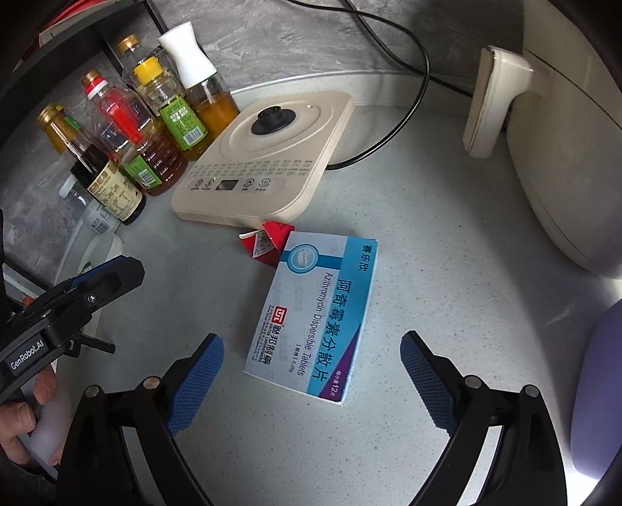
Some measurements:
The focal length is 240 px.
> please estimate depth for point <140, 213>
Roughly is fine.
Roughly 30 centimetres.
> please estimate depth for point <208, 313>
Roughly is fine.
Roughly 19 centimetres.
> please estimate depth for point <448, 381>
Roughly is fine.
Roughly 7 centimetres.
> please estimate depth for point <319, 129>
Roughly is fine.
Roughly 22 centimetres.
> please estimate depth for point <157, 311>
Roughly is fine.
Roughly 20 centimetres.
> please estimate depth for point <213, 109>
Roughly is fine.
Roughly 27 centimetres.
